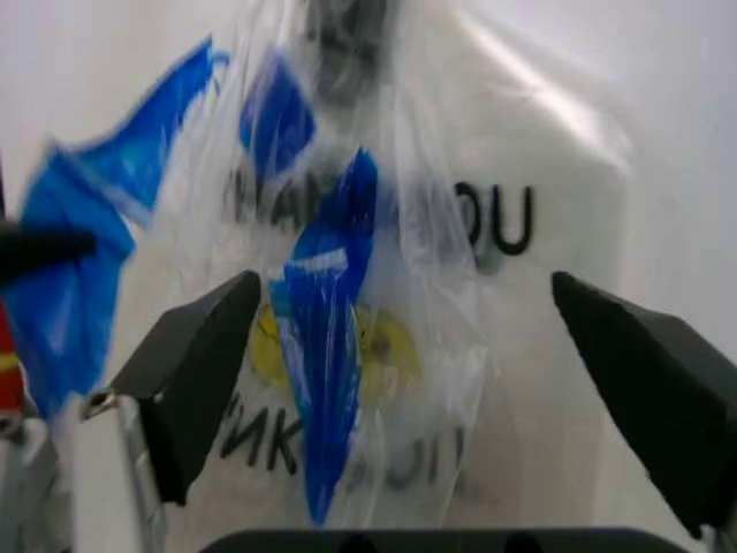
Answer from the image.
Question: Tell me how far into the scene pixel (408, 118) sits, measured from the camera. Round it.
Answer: About 24 centimeters

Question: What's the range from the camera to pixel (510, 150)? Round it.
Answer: About 20 centimeters

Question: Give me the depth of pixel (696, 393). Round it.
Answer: About 7 centimeters

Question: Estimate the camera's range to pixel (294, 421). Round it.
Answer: About 28 centimeters

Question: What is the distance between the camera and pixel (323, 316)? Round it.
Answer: About 27 centimeters

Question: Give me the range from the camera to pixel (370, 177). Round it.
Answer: About 26 centimeters

